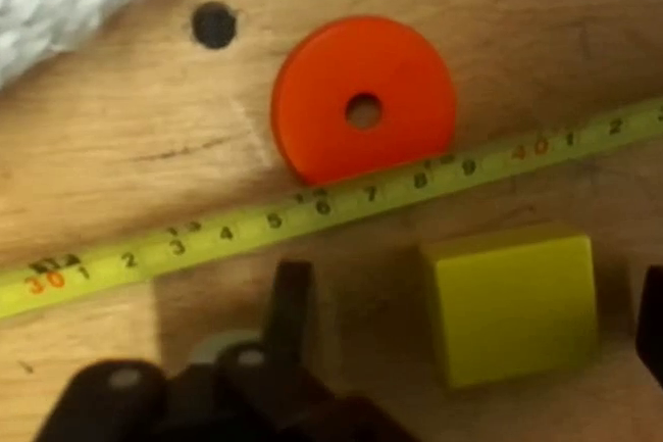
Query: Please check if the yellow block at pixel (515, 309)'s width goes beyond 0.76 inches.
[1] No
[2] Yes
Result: [2]
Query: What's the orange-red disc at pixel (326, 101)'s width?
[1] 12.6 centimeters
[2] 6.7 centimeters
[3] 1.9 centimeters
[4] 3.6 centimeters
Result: [4]
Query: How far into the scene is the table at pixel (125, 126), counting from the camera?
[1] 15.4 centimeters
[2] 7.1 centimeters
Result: [1]
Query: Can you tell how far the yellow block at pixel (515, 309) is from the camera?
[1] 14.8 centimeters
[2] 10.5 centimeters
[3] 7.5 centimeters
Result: [1]
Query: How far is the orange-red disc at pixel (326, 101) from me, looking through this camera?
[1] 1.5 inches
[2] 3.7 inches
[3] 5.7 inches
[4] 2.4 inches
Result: [3]
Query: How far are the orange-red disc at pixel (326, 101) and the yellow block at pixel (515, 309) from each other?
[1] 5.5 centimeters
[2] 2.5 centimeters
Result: [1]
